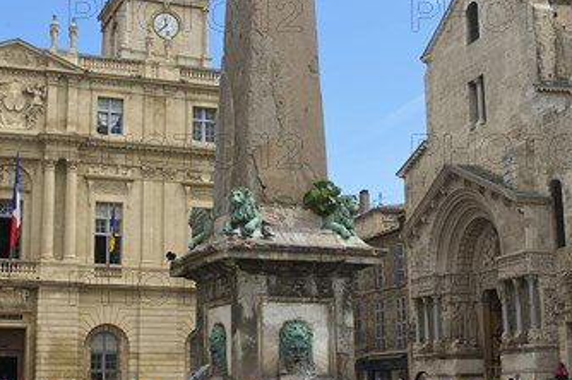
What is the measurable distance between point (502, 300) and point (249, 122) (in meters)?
19.7

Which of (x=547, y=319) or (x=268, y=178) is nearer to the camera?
(x=268, y=178)

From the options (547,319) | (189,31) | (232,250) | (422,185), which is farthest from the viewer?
(189,31)

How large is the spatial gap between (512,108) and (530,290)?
5.63 meters

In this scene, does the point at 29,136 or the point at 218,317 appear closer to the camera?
the point at 218,317

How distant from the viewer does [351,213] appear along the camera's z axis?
1137 centimetres

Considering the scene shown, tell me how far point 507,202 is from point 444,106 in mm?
6243

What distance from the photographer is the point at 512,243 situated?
28.8 m

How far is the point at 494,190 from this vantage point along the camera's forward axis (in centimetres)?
2936

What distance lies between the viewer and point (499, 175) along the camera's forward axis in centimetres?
3043

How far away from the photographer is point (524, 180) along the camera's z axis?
2928cm

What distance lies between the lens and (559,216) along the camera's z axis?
28438 millimetres

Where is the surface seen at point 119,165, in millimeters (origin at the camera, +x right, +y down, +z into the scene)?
(-6883, -1025, 40370)

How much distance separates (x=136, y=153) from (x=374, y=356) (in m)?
13.0

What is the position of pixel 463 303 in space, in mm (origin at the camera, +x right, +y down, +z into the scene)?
(5734, 3693, 32271)

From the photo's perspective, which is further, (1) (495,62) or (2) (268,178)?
(1) (495,62)

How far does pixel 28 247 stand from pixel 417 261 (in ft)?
50.5

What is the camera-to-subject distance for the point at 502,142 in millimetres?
30573

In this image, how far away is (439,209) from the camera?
106ft

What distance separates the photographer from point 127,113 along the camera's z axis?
135 ft

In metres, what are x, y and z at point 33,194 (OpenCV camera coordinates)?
(-10.11, 0.17, 39.04)

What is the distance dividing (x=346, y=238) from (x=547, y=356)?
18311 mm

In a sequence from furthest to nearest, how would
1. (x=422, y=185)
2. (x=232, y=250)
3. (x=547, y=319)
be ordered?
(x=422, y=185) → (x=547, y=319) → (x=232, y=250)
